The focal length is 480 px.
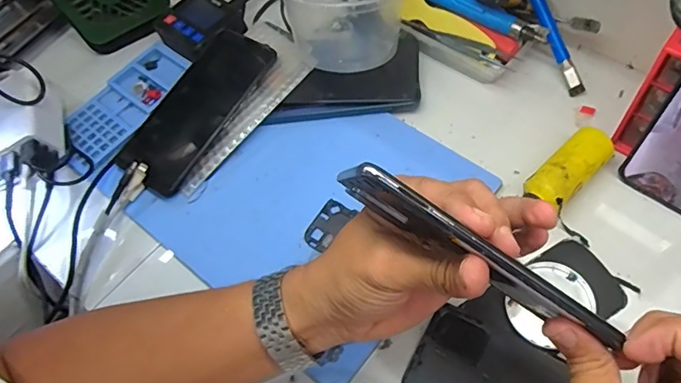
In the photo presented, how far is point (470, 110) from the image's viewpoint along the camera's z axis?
458mm

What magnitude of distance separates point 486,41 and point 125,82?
361mm

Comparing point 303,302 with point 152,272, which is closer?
point 303,302

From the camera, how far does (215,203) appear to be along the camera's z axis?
44.0 cm

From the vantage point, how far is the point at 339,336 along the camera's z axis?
0.29m

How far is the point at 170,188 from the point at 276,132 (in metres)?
0.10

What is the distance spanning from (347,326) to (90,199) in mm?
291

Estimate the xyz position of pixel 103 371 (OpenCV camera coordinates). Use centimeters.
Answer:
(-14.5, 11.2, 31.1)

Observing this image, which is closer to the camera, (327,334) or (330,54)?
(327,334)

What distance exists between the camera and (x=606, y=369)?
224 mm

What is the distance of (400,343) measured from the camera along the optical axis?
14.12 inches

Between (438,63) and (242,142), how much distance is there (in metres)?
0.21

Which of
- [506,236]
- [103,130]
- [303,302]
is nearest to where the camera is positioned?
[506,236]

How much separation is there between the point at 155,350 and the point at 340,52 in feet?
0.97

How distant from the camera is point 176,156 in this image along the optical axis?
0.45 meters

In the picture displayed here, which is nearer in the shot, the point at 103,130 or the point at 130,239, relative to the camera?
the point at 130,239

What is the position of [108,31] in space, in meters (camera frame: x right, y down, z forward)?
(-0.239, -0.165, 0.539)

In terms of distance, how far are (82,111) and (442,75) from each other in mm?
355

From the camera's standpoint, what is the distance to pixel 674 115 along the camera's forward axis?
0.33 meters

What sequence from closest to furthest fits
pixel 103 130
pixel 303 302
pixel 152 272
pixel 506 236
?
pixel 506 236 < pixel 303 302 < pixel 152 272 < pixel 103 130

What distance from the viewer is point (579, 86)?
1.438 feet

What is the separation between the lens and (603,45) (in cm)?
45.6

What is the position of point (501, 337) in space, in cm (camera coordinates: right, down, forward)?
(11.9, 10.9, 34.2)
